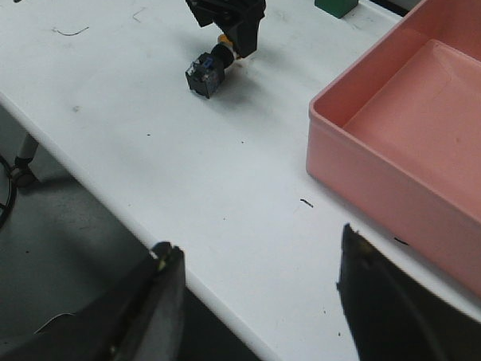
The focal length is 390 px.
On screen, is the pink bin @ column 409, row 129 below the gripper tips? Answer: no
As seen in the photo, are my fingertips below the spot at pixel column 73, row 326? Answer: no
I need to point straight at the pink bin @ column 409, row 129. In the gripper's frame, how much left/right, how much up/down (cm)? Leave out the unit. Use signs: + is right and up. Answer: (17.7, -5.6)
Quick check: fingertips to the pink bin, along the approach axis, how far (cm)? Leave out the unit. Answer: 34.4
